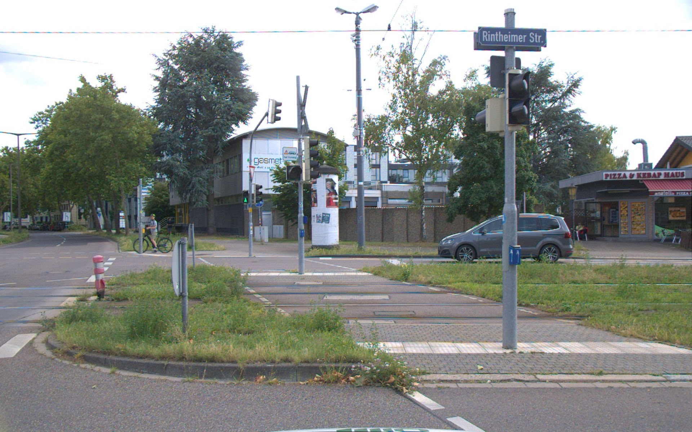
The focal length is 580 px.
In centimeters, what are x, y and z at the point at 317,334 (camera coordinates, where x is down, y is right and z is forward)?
(135, -40, 674)

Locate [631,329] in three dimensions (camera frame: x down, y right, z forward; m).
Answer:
(1.42, 3.56, 7.41)

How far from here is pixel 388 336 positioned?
7.28m

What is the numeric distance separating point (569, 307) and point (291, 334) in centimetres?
520

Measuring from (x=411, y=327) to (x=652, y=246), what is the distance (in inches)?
1074

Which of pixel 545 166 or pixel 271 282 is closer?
pixel 271 282

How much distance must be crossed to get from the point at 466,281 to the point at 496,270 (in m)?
1.94

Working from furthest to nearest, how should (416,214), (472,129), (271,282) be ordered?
(416,214), (472,129), (271,282)

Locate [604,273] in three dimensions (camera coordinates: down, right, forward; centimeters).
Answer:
(148, 644, 1485)

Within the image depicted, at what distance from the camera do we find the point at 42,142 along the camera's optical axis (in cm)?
6739

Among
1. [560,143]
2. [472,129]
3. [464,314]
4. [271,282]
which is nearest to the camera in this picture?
[464,314]

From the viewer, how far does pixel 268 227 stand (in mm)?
41010

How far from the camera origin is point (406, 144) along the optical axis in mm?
34917

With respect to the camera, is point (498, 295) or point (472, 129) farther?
point (472, 129)

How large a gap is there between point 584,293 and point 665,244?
938 inches

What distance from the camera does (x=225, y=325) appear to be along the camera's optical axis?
7.61 meters

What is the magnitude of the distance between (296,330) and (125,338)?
1887 mm

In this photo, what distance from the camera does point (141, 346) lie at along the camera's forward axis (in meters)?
6.08

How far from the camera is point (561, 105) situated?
188ft

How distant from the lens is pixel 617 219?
120ft

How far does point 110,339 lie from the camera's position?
6.24 metres

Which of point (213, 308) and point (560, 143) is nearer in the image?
point (213, 308)

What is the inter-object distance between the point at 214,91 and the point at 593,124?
38988 millimetres
